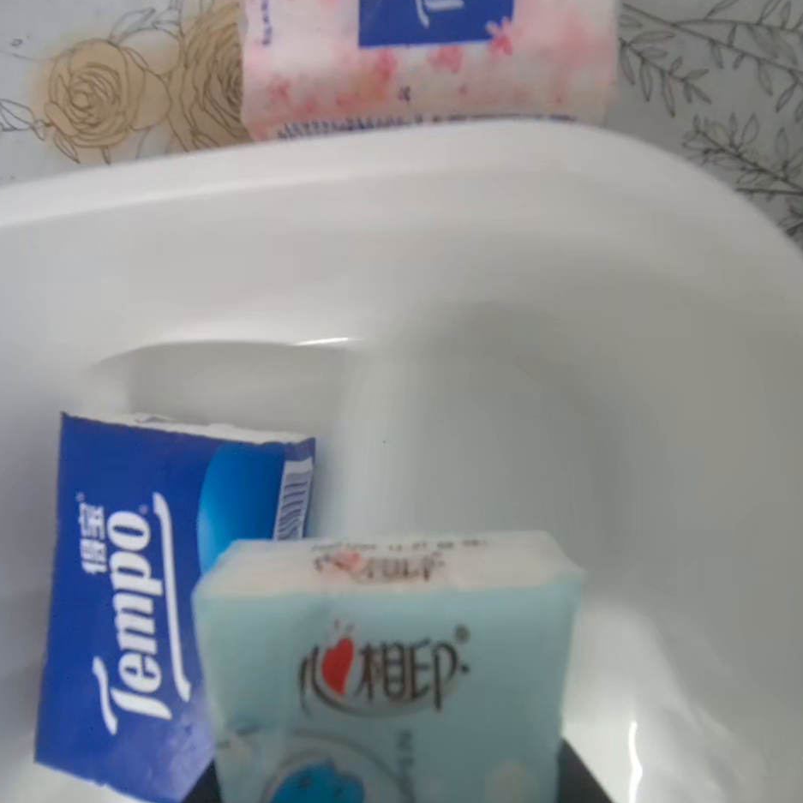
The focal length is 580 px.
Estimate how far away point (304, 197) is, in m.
0.08
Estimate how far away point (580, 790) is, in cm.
7.9
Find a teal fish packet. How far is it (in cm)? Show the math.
Position in the image: (382, 652)
Opposite edges: (215, 743), (560, 743)
Apparent size = 560 - 215 = 345 px
Physical size ≈ 4.5 cm
Depth = focal length * physical size / apparent size = 580 * 4.5 / 345 = 7.6 cm
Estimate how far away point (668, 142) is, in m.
0.13
